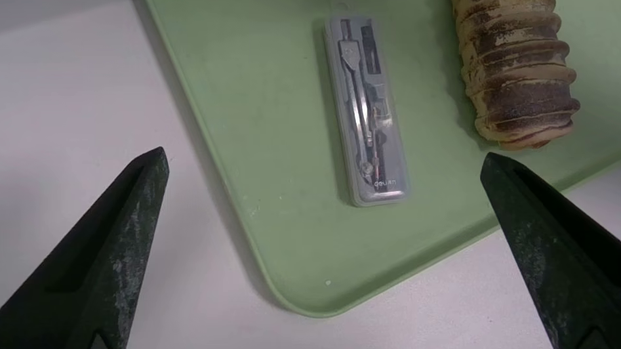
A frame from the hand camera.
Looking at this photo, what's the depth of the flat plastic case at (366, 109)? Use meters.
0.262 m
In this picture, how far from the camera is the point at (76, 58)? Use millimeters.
238 mm
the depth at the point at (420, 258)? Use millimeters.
262 mm
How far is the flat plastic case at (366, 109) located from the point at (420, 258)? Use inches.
3.8 in
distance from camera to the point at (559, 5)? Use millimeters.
340 mm
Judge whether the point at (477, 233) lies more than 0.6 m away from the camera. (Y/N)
N
